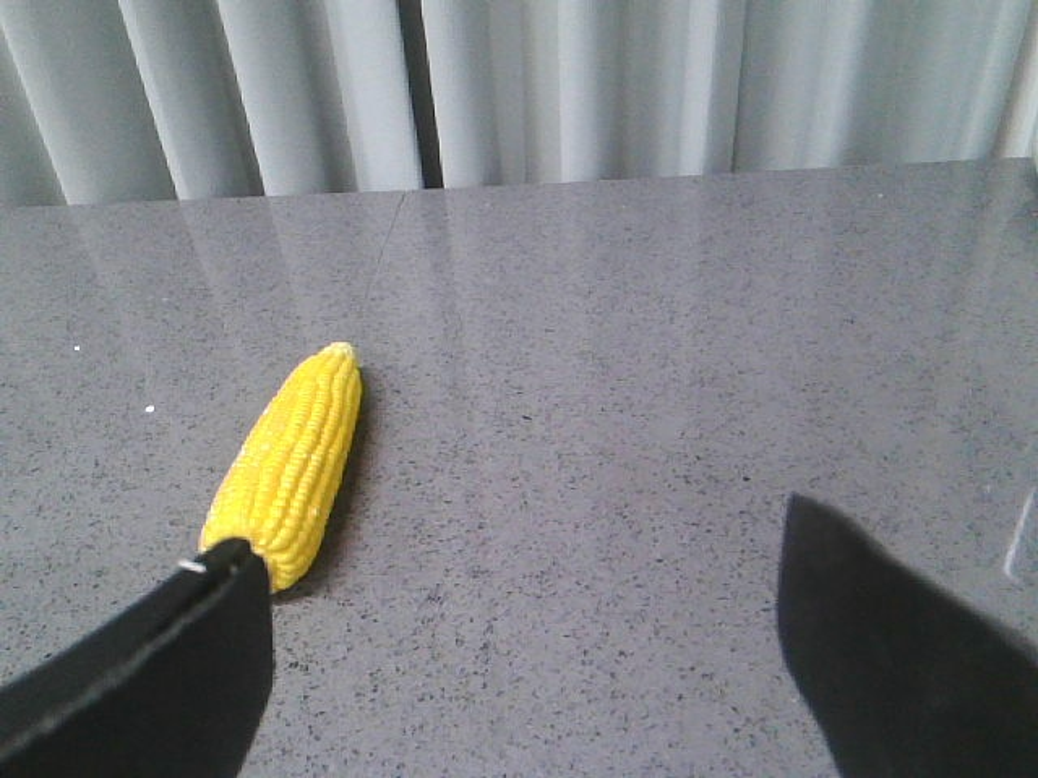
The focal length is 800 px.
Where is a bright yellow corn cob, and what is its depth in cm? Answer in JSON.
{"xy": [276, 495], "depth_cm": 35.3}
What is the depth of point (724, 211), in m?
0.676
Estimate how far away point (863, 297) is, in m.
0.546
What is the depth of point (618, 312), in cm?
55.1
